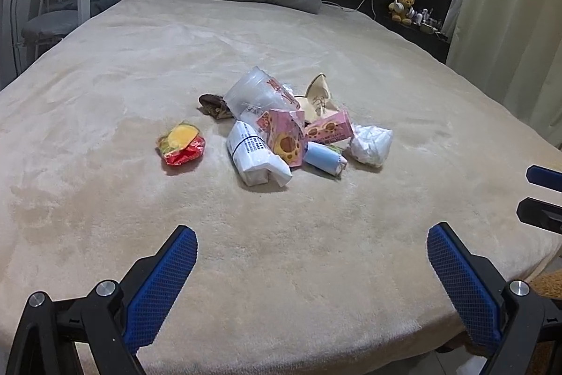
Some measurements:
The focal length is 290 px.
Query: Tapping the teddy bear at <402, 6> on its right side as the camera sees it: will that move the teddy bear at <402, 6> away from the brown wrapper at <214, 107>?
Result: no
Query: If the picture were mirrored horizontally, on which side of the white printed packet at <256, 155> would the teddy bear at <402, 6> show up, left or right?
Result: left
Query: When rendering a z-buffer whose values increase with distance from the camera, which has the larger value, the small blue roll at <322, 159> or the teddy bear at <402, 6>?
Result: the teddy bear
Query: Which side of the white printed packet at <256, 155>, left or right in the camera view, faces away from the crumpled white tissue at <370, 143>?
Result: left
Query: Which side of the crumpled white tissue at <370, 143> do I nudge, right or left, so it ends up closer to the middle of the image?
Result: right
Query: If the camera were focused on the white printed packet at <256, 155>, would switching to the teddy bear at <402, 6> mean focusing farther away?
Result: yes
